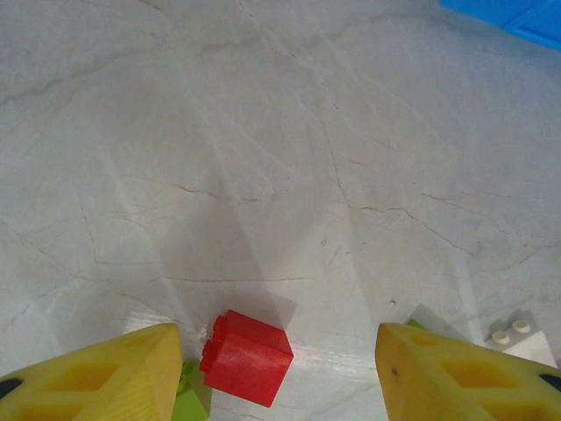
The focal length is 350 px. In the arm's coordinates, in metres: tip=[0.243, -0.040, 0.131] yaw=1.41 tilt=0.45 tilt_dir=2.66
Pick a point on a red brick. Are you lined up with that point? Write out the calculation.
Red brick: at (246, 357)
Going straight down, the gripper lands at: (248, 264)
Offset right in the image ≈ -0.004 m
Offset up in the image ≈ -0.043 m
Image right, in the arm's axes = (cos(yaw), sin(yaw)) = (cos(1.41), sin(1.41)) = (0.160, 0.987)
Image up, in the arm's axes = (-sin(yaw), cos(yaw)) = (-0.987, 0.160)
Move = offset right × image right + offset up × image up = -0.004 × (0.160, 0.987) + (-0.043) × (-0.987, 0.160) = (0.042, -0.011) m
Target = tip + move = (0.243, -0.040) + (0.042, -0.011) = (0.285, -0.051) m
Distance to move = √(0.042² + (-0.011)²) = 0.043 m
Lined up (within 0.02 m)? 0.043 ≥ 0.02, so no
